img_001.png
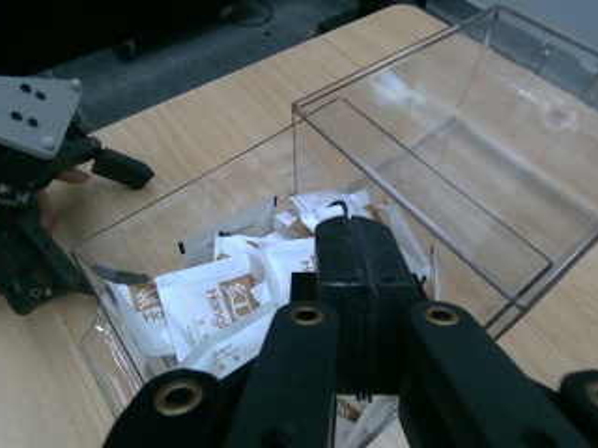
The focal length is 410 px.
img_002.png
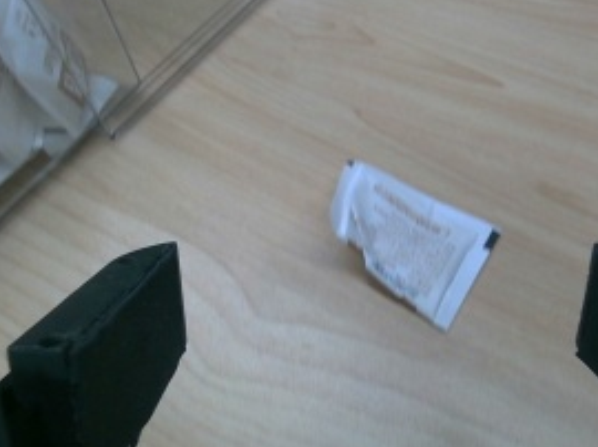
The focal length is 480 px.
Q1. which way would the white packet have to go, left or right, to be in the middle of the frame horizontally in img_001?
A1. right

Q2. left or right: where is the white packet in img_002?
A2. right

